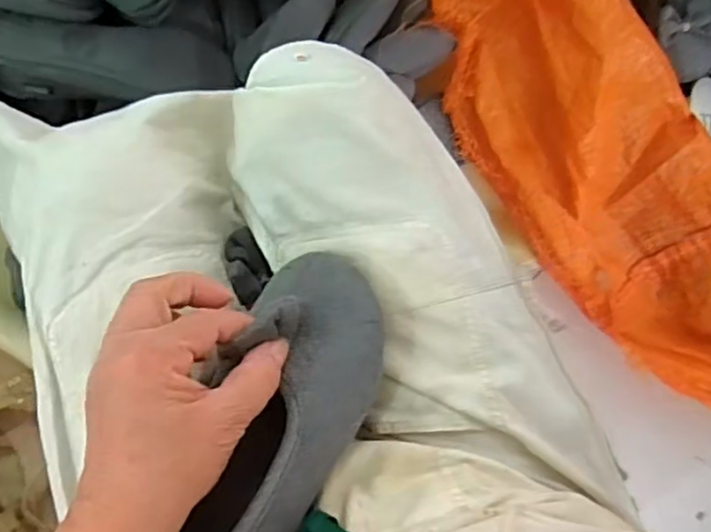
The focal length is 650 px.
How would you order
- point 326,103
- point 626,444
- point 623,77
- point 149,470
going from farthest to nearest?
1. point 626,444
2. point 623,77
3. point 326,103
4. point 149,470

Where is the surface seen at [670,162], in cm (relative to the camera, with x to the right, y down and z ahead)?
(39.3, -13.0, 77.3)

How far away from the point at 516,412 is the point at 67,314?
11.00 inches

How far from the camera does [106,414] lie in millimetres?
318

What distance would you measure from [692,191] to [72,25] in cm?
73.5

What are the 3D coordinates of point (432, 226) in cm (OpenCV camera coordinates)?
(5.0, -2.5, 41.0)

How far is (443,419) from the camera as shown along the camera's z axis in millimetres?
410

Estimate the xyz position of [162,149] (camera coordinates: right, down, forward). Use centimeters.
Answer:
(-12.3, -7.7, 43.5)

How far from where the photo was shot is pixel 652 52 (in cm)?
75.9

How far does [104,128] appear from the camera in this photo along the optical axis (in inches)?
16.71

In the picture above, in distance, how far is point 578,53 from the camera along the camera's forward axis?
0.74 metres

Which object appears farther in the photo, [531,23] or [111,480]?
[531,23]

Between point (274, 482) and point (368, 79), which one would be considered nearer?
point (274, 482)

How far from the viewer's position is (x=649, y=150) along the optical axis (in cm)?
79.2

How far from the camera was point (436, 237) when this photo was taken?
40.9cm

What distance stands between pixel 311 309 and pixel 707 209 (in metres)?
0.62

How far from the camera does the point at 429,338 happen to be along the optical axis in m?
0.41

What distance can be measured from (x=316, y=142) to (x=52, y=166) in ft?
0.52

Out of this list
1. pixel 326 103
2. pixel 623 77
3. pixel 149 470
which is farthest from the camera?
pixel 623 77

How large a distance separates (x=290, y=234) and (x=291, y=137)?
6.5cm

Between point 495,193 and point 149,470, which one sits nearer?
point 149,470

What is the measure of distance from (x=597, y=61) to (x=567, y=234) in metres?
0.21

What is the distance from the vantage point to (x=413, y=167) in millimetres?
409
